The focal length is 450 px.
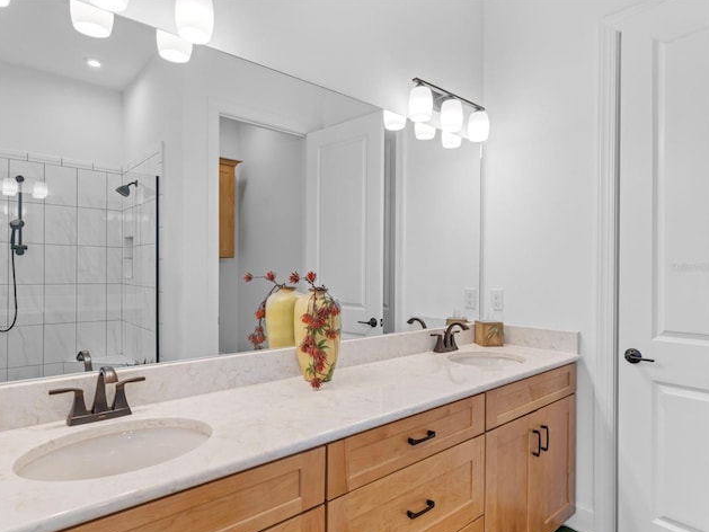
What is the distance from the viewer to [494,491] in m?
1.58

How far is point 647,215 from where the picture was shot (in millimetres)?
1887

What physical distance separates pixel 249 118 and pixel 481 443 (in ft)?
4.47

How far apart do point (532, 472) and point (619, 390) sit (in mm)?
562

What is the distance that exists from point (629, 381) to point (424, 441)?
1169 mm

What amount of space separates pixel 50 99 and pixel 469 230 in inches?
75.1

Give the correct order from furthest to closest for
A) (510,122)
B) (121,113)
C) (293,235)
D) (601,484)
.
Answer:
(510,122) > (601,484) > (293,235) > (121,113)

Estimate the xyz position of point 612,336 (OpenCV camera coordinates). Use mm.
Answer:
(1140, 311, 1989)

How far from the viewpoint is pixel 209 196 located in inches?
57.1

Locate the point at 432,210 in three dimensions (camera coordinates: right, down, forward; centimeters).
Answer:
(39, -28, 228)

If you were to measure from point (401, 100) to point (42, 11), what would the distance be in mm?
1399

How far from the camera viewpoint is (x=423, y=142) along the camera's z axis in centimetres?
224

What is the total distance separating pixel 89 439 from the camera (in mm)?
1057

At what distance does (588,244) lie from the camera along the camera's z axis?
2069 mm

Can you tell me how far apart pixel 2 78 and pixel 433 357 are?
1745 mm

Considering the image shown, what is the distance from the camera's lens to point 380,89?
2010 mm

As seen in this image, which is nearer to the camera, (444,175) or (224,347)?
(224,347)

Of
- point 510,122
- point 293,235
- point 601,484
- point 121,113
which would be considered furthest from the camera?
point 510,122

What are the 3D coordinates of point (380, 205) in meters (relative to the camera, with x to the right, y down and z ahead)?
(0.11, -0.27, 1.98)

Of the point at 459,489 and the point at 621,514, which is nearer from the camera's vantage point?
the point at 459,489

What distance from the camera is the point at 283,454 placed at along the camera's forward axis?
971mm

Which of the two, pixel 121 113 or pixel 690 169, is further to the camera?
pixel 690 169

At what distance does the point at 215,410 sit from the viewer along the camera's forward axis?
1208mm
